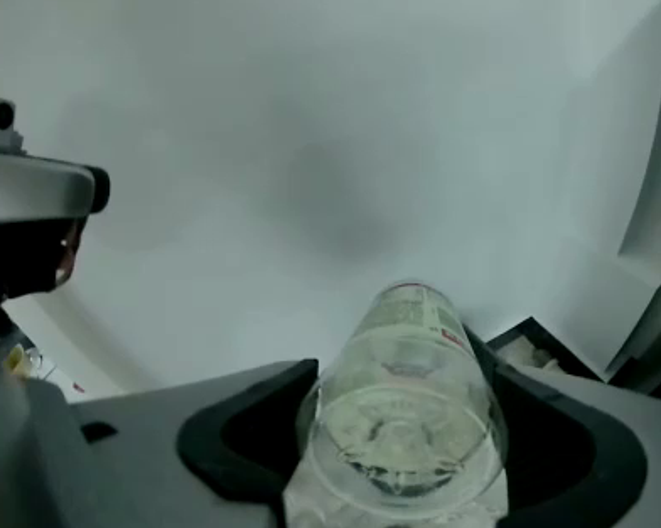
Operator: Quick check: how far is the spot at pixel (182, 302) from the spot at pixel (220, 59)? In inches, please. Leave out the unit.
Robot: 11.7
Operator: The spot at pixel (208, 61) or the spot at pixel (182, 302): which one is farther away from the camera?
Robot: spot at pixel (182, 302)
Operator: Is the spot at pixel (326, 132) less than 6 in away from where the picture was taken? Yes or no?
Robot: no
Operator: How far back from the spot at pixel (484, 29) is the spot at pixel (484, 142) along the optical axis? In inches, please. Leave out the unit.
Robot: 3.5
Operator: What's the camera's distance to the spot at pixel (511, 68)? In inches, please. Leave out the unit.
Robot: 9.2
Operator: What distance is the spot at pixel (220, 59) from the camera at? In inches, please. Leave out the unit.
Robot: 8.3
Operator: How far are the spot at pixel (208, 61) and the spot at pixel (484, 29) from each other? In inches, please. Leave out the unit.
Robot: 12.8
